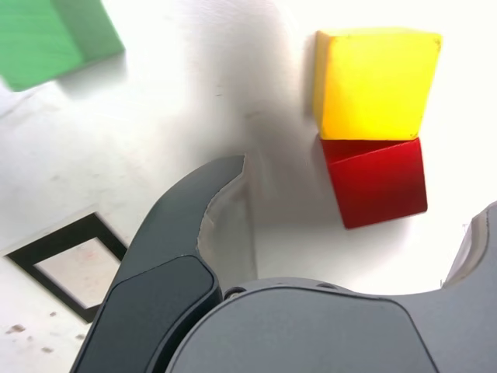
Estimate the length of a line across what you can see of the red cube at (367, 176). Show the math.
True size ~ 3.9 cm
Edge pixels: (333, 185), (422, 164)
Size in pixels = sqrt((422 - 333)**2 + (185 - 164)**2) = 91 px
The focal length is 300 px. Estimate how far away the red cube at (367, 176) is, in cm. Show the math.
Depth = focal length * true size / size in pixels = 300 * 3.9 / 91 = 12.9 cm
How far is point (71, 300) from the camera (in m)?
0.271
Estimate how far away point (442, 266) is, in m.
0.211
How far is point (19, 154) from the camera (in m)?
0.195
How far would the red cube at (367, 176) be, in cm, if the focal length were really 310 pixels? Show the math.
Depth = focal length * true size / size in pixels = 310 * 3.9 / 91 = 13.3 cm
